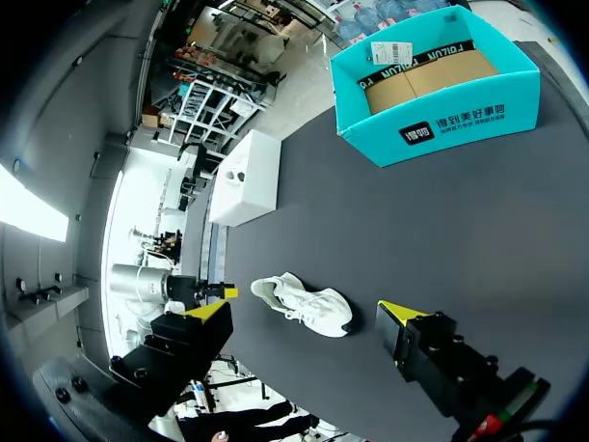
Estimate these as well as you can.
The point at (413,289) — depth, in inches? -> It's 12.5 in away.
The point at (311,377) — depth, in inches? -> It's 17.5 in away.
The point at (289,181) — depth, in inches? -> It's 27.4 in away.
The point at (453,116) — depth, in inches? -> It's 8.6 in away.
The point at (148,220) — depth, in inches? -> It's 145.2 in away.
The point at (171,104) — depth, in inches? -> It's 108.8 in away.
